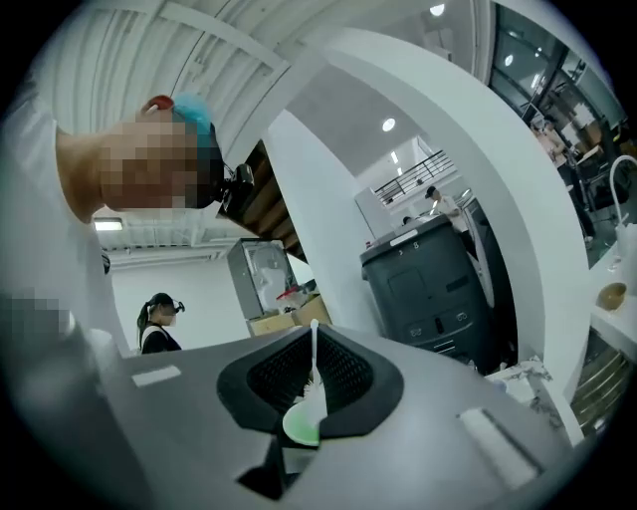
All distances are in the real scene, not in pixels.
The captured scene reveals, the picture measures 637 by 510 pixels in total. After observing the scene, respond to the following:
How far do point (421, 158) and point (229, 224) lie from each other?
606.8cm

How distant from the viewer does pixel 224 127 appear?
942 mm

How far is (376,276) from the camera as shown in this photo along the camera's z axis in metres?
0.751

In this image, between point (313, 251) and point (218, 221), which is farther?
point (218, 221)

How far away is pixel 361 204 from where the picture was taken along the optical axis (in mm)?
1928

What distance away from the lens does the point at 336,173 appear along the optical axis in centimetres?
198.8

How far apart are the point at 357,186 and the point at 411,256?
2494 mm

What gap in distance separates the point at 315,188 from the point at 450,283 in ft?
3.717

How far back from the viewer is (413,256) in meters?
0.632

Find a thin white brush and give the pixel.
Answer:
(317, 394)

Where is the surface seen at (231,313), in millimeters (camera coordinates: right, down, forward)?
(-1742, 1208, 2662)

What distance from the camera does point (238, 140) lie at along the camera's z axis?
1.073 meters

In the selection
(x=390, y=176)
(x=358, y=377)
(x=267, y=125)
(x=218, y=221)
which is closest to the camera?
(x=358, y=377)

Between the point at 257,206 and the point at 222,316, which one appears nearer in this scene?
the point at 257,206

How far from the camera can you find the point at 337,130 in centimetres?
349.4

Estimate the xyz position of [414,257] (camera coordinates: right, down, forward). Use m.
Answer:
(0.445, 0.021, 0.630)

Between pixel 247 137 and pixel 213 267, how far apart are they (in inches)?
105.88

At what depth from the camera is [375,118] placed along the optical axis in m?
3.258
